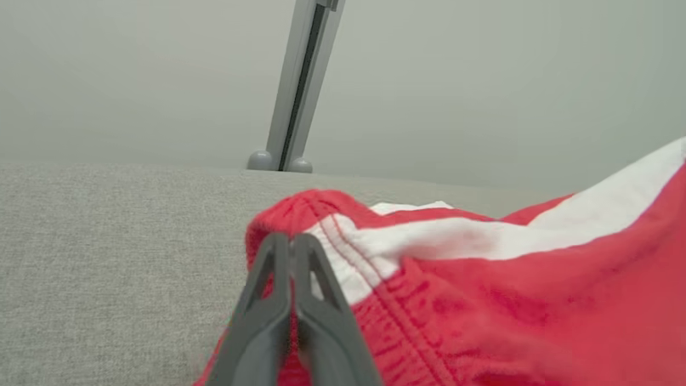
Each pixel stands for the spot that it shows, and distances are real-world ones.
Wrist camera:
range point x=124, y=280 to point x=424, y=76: 59.8 centimetres.
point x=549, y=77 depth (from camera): 77.1 centimetres.
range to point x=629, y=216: 22.4 centimetres.
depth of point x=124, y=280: 20.2 centimetres.
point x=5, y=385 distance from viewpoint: 14.0 centimetres.
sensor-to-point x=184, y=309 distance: 19.8 centimetres.
